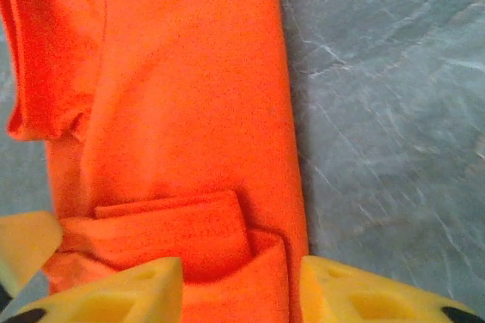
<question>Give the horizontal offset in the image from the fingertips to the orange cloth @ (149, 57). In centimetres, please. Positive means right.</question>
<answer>-4.4</answer>
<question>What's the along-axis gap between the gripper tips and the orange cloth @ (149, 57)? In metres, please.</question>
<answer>0.096</answer>
